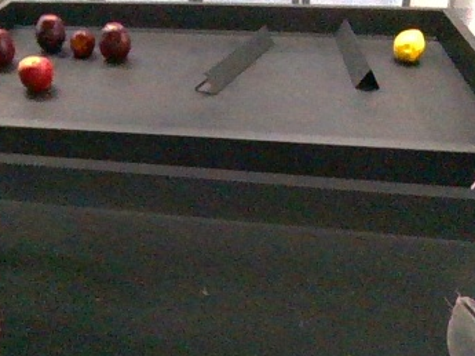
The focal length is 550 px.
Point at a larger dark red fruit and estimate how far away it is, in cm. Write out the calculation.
Position in the image: (50, 26)
Opposite edges: (50, 14), (50, 53)
Size in the image = 53 - 14 = 39 px
Physical size ≈ 9.4 cm
Depth = focal length × physical size / size in the image = 550 × 9.4 / 39 = 132.6 cm
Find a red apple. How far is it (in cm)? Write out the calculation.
Position in the image: (35, 68)
Opposite edges: (35, 55), (35, 93)
Size in the image = 93 - 55 = 38 px
Physical size ≈ 8.1 cm
Depth = focal length × physical size / size in the image = 550 × 8.1 / 38 = 117.2 cm
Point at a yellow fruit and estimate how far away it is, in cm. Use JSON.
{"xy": [408, 47], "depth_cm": 124.3}
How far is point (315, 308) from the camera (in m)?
0.657
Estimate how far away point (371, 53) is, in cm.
132.8
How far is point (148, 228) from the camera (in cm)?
79.6
